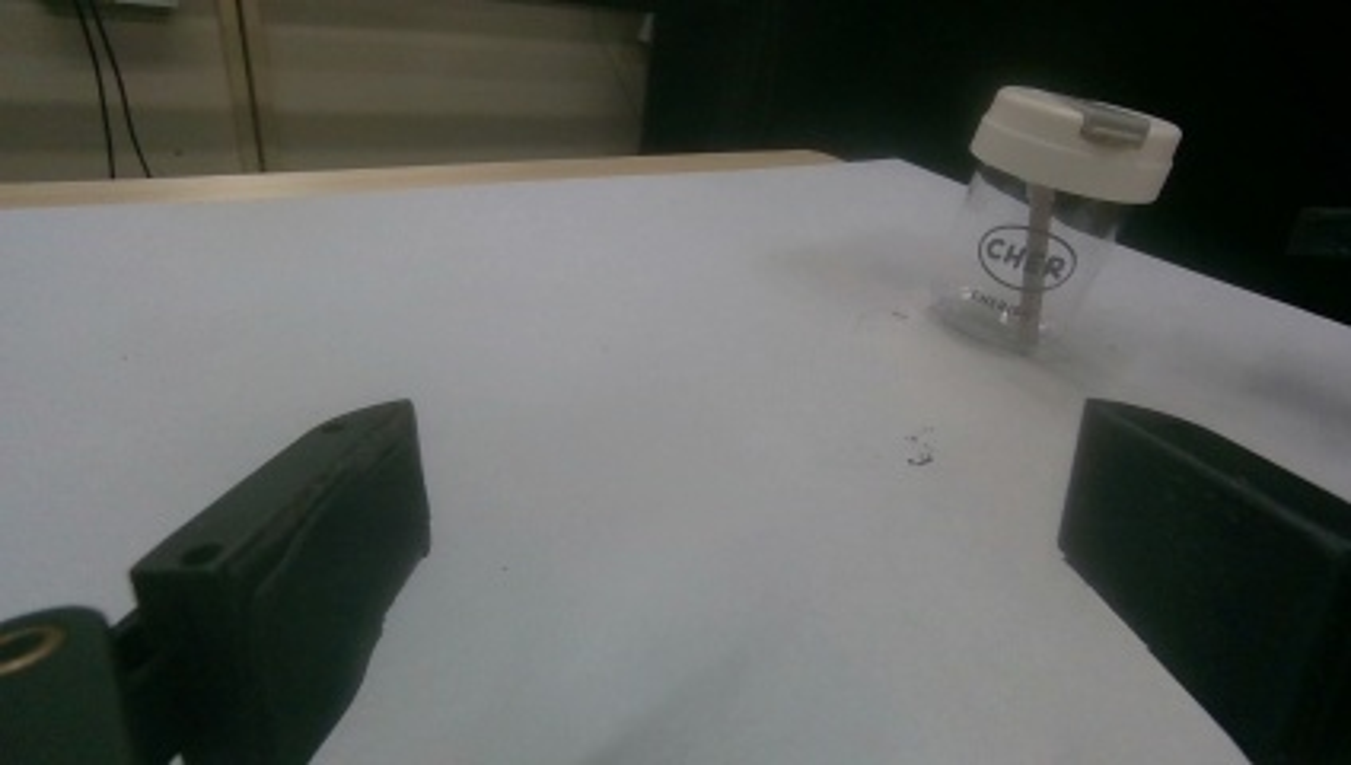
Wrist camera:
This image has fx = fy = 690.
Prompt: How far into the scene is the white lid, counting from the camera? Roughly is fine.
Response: 12 inches

